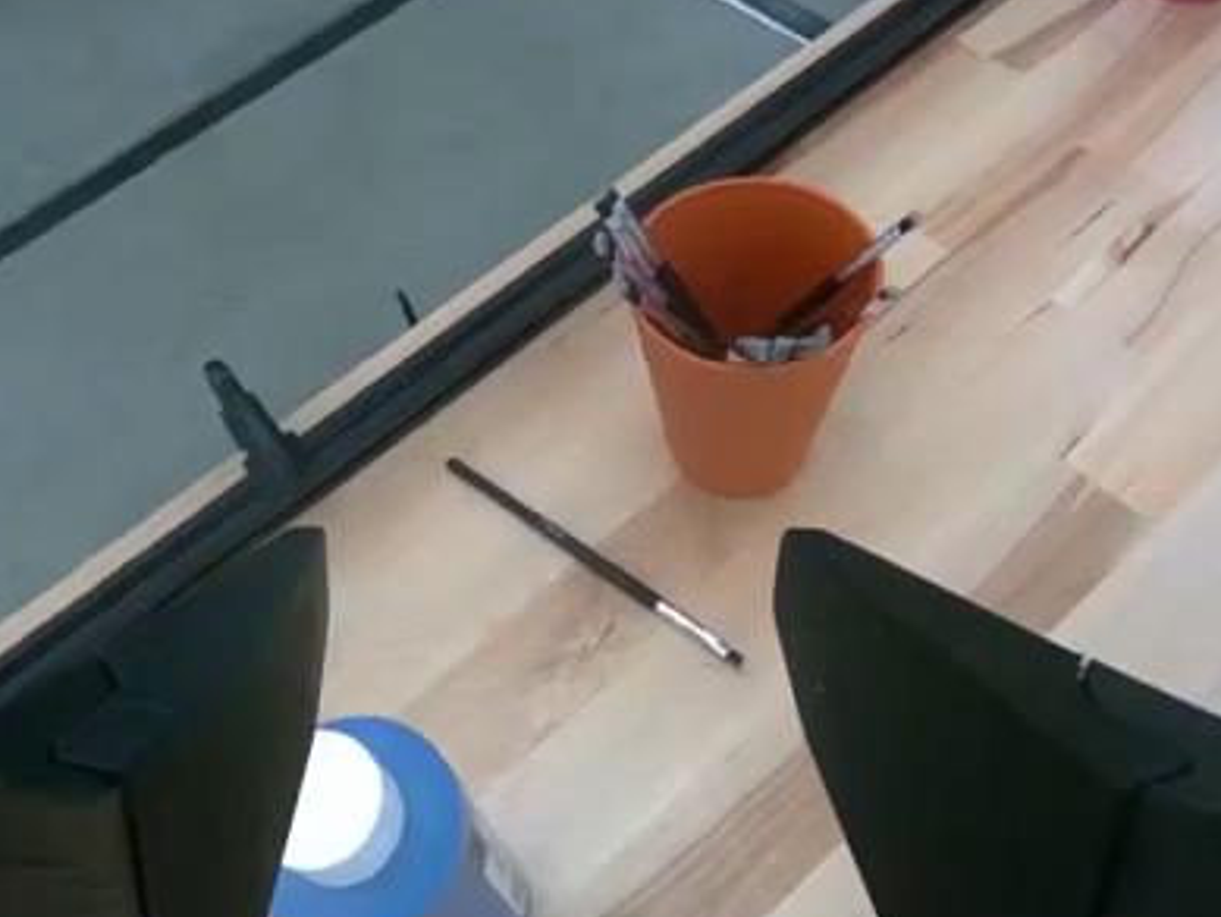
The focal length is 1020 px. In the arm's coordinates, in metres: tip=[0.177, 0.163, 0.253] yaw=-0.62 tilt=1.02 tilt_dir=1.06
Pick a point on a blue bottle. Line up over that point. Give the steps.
Blue bottle: at (381, 830)
Where the gripper would land: below the picture
Gap right in the picture ~ -0.050 m
Gap up in the picture ~ 0.001 m
Picture right, in the arm's axes = (cos(yaw), sin(yaw)) = (cos(-0.62), sin(-0.62)) = (0.814, -0.581)
Picture up, in the arm's axes = (-sin(yaw), cos(yaw)) = (0.581, 0.814)
Move = gap right * picture right + gap up * picture up = -0.050 * (0.814, -0.581) + 0.001 * (0.581, 0.814) = (-0.040, 0.030) m
Goal = tip + move = (0.177, 0.163) + (-0.040, 0.030) = (0.137, 0.193) m
Distance to move = sqrt((-0.040)**2 + 0.030**2) = 0.050 m
Lined up already (within 0.02 m)? 0.050 >= 0.02, so no
